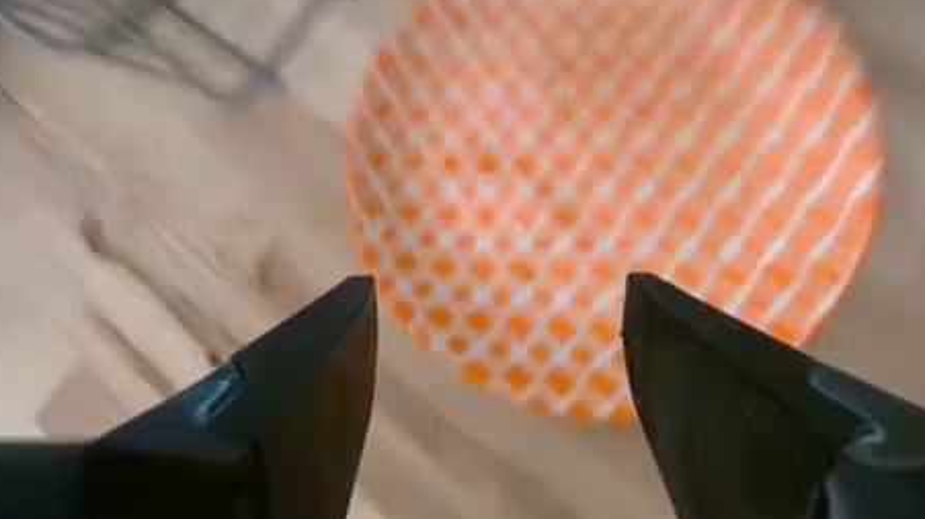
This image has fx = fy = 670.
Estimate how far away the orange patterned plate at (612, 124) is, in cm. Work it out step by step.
Real size ~ 21.7 cm
Edges: (369, 269), (856, 52)
Apparent size = sqrt((856 - 369)**2 + (269 - 52)**2) = 533 px
Depth = focal length * real size / apparent size = 670 * 21.7 / 533 = 27.3 cm
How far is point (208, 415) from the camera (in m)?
0.062
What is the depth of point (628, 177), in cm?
27.9
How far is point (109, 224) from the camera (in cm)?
36.7
